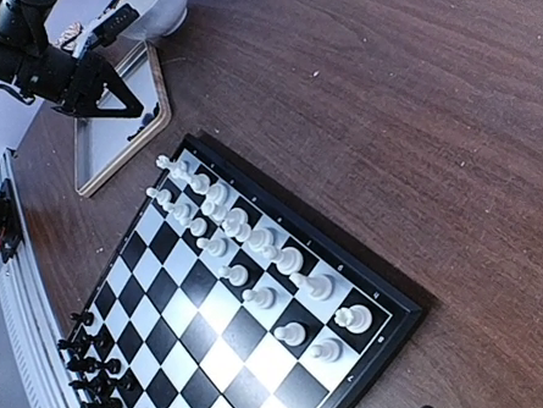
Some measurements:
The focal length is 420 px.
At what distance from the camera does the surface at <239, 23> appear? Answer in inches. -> 17.5 inches
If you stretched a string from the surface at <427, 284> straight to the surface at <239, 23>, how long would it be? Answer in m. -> 0.352 metres
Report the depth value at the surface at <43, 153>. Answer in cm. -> 65.2 centimetres
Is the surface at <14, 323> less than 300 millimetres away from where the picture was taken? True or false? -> False
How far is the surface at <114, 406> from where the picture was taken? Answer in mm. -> 339 millimetres
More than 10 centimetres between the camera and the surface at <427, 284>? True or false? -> True
